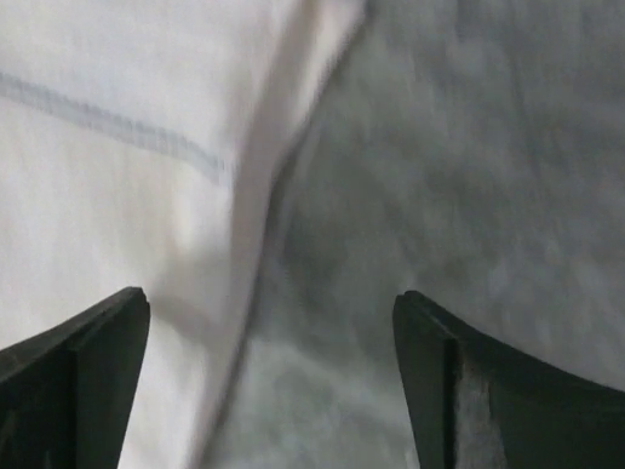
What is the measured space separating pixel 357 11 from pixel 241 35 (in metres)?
0.03

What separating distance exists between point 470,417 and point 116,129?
0.409 ft

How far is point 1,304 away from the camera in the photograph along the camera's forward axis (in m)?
0.17

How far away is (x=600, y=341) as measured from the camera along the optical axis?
0.476ft

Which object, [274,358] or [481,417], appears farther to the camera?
[274,358]

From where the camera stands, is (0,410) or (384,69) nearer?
(0,410)

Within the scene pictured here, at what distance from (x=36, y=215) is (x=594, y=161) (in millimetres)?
164

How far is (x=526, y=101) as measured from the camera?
140 millimetres

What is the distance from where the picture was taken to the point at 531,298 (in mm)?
148

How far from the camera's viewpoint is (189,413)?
167 millimetres

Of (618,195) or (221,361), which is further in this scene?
(221,361)

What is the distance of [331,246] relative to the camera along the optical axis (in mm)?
159

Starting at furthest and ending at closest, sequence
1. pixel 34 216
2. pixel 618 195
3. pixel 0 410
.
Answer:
pixel 34 216 → pixel 618 195 → pixel 0 410

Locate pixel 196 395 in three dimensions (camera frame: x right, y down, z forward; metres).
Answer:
(-0.037, 0.052, 0.166)

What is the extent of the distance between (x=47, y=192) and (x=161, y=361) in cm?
6.5

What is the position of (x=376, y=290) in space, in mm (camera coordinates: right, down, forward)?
(19, 17, 158)

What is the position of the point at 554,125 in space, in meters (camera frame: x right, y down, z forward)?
(0.063, -0.028, 0.140)

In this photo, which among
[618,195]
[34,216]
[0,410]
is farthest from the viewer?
[34,216]

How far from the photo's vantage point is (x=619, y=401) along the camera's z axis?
68 mm

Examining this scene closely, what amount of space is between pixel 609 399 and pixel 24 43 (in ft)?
0.57

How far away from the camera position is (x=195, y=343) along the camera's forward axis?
0.534 feet

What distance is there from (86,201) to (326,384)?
0.310 ft

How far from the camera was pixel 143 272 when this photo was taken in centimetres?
15.8
